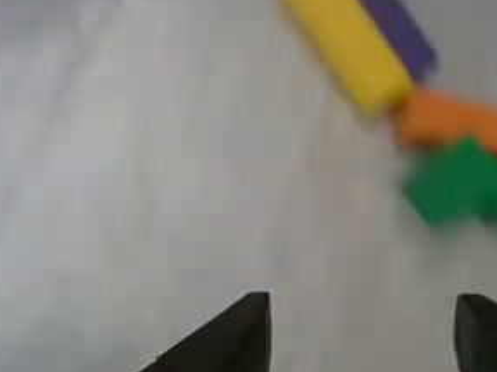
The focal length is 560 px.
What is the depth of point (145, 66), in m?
0.230
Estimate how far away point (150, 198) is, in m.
0.219
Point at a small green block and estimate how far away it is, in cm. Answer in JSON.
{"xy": [451, 183], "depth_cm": 24.7}
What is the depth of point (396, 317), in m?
0.253
